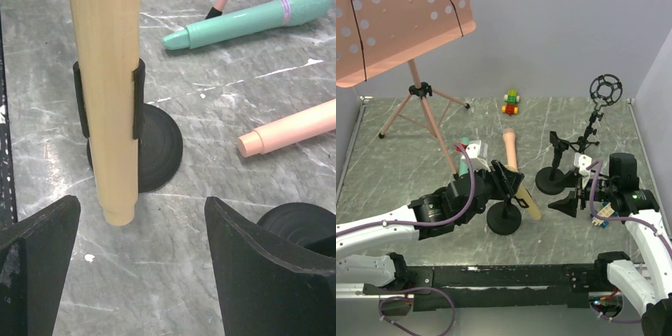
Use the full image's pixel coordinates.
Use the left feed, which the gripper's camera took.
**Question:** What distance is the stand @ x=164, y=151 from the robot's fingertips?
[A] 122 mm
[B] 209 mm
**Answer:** B

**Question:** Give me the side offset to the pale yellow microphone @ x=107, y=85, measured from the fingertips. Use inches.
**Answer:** Left: 0.7 in.

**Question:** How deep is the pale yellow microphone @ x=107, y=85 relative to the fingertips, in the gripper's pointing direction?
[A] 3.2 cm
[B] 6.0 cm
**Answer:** B

